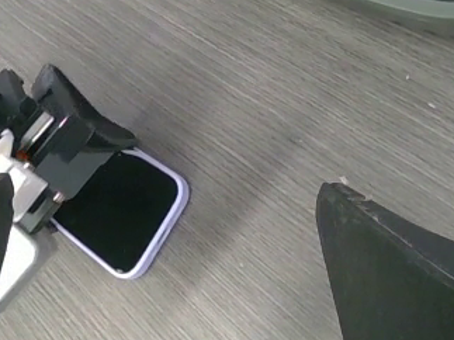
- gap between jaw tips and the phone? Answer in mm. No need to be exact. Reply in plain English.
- 216 mm.
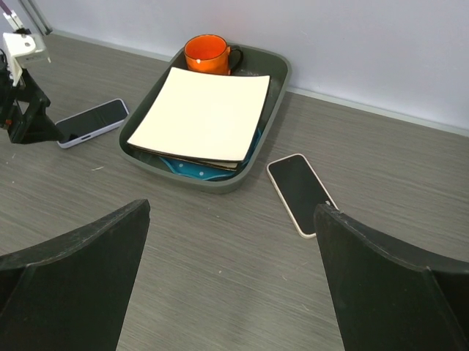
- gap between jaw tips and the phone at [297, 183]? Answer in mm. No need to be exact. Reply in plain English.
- 363 mm.
